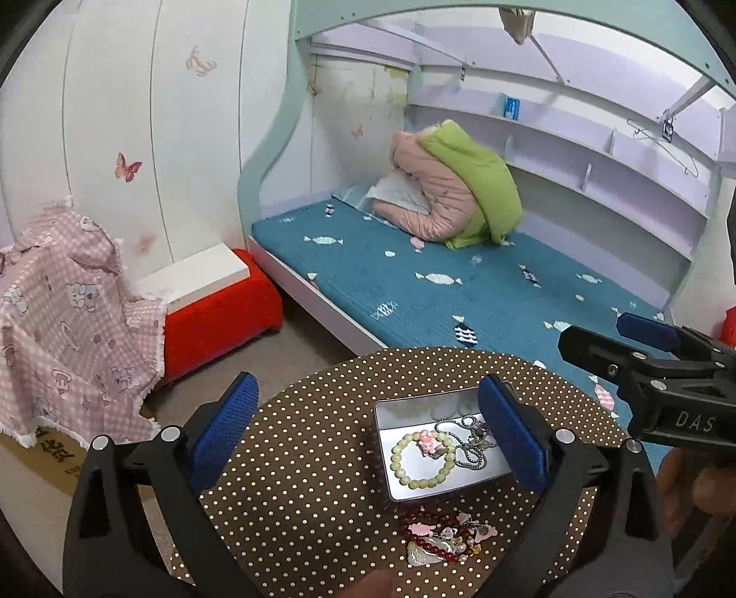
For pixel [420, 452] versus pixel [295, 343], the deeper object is pixel [295, 343].
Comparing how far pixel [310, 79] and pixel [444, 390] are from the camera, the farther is pixel [310, 79].
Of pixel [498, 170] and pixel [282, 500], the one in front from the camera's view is pixel [282, 500].
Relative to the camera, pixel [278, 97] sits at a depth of 40in.
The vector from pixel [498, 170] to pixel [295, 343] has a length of 49in.
